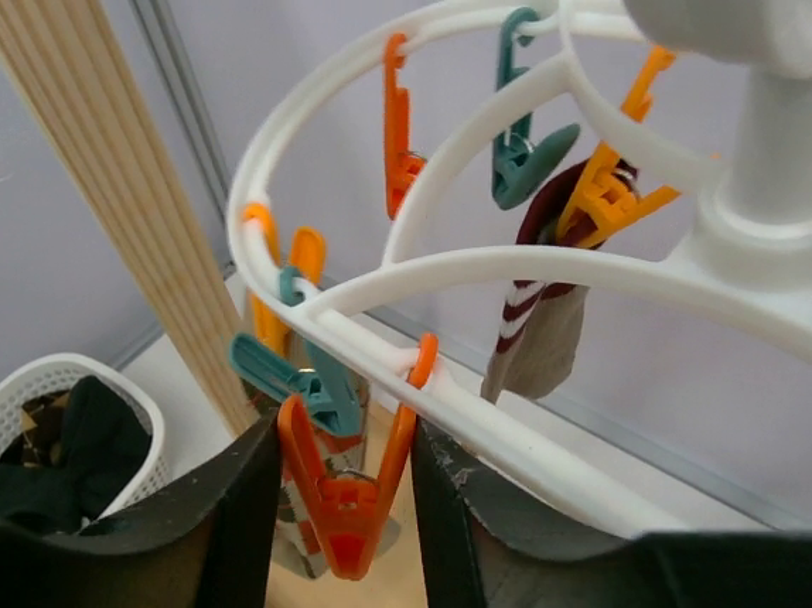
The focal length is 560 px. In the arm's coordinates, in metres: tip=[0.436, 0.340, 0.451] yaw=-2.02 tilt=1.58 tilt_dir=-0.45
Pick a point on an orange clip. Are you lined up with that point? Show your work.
Orange clip: pixel (348, 505)
Going straight down, the gripper lands at: (345, 419)
Offset right in the image ≈ 0.000 m
Offset up in the image ≈ -0.021 m
Image right, in the arm's axes = (cos(yaw), sin(yaw)) = (cos(-2.02), sin(-2.02)) = (-0.434, -0.901)
Image up, in the arm's axes = (-sin(yaw), cos(yaw)) = (0.901, -0.434)
Move = offset right × image right + offset up × image up = 0.000 × (-0.434, -0.901) + (-0.021) × (0.901, -0.434) = (-0.019, 0.009) m
New position = tip + move = (0.436, 0.340) + (-0.019, 0.009) = (0.417, 0.349) m
Length of the move = √((-0.019)² + 0.009²) = 0.021 m
Lined up (within 0.02 m)? 0.021 ≥ 0.02, so no
